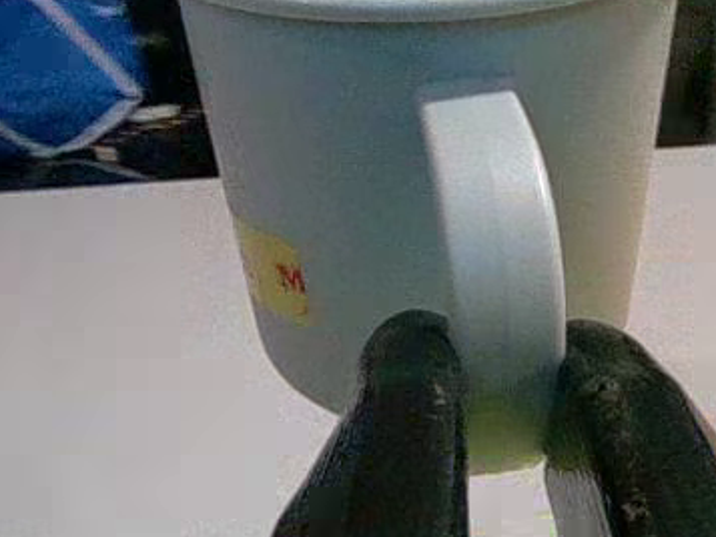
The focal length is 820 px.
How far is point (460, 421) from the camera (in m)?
0.08
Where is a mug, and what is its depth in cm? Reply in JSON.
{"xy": [430, 43], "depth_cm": 9.9}
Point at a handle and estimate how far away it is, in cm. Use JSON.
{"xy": [498, 215], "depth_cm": 8.7}
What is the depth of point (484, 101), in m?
0.10
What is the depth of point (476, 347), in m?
0.09
